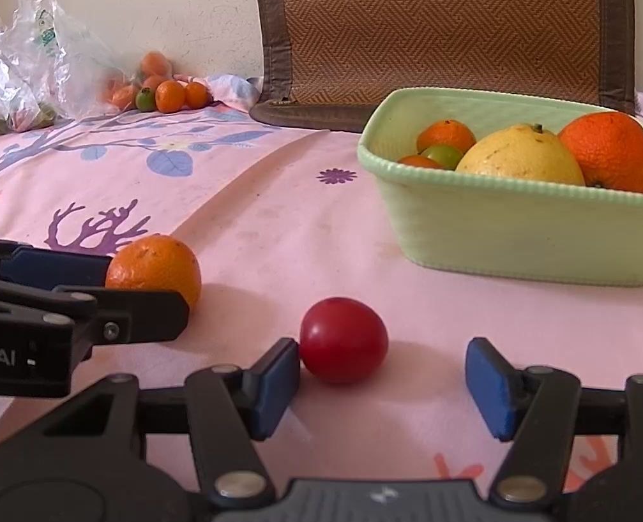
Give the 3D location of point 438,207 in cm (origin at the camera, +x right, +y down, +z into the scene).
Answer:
(4.6, -2.1, 18.4)

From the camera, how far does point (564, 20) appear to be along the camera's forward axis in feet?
1.143

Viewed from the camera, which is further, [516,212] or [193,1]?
[193,1]

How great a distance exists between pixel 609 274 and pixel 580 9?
0.295 m

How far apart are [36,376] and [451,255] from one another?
0.546ft

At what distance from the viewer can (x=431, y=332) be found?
178mm

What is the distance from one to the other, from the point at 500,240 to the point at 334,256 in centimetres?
7.9

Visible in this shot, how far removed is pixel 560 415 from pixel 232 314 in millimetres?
145

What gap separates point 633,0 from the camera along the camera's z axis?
0.314m

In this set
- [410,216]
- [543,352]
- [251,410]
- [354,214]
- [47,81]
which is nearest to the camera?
[251,410]

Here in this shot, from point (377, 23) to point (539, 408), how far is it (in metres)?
0.441

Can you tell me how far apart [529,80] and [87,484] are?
461 mm

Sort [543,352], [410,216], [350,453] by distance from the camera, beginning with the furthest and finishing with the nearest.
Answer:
1. [410,216]
2. [543,352]
3. [350,453]

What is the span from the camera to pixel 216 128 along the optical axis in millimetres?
426

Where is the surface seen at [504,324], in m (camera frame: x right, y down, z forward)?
(0.071, 0.026, 0.177)

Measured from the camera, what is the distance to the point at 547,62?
0.381m

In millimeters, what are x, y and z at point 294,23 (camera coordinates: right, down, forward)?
(-35, -254, 469)

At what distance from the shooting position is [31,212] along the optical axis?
29.1cm

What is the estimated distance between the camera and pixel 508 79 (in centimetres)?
40.7

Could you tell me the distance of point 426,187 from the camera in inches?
7.00

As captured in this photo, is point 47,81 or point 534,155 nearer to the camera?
point 534,155

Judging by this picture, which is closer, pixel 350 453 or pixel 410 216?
pixel 350 453

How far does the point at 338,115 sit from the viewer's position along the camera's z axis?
0.418 m
